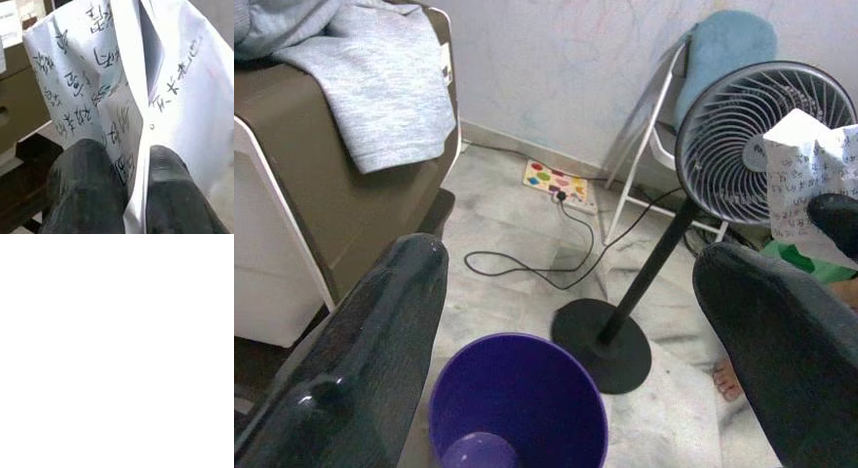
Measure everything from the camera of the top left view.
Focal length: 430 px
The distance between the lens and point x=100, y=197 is 6.8 cm.
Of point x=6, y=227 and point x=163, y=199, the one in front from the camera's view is point x=163, y=199.
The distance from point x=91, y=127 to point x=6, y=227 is 52.4 cm.
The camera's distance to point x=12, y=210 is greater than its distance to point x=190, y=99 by 48.5 cm.
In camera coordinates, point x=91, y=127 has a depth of 10.8 cm.
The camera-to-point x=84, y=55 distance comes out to 10.2 cm.
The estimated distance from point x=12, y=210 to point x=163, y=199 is 54.6 cm.
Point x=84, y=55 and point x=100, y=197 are 4.4 cm apart.
